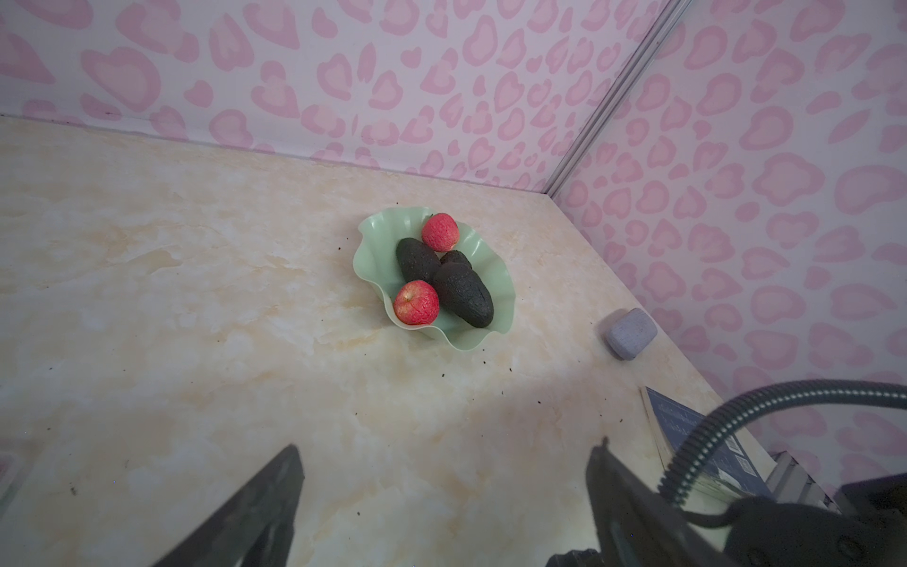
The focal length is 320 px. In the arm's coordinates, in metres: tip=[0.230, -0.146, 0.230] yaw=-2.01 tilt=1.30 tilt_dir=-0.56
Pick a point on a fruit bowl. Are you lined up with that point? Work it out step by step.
Fruit bowl: at (374, 246)
Going straight down, the gripper lands: below the image
Gap right in the image: about -0.016 m
Gap up in the image: about 0.300 m
Image right, in the arm's axes = (cos(yaw), sin(yaw)) = (cos(-2.01), sin(-2.01)) = (-0.425, -0.905)
Image up, in the arm's axes = (-sin(yaw), cos(yaw)) = (0.905, -0.425)
Move = gap right * image right + gap up * image up = -0.016 * (-0.425, -0.905) + 0.300 * (0.905, -0.425) = (0.278, -0.113) m
Target = tip + move = (0.230, -0.146) + (0.278, -0.113) = (0.508, -0.259) m
Distance to move = sqrt(0.278^2 + (-0.113)^2) = 0.300 m
Lined up (within 0.02 m)? 0.300 >= 0.02, so no
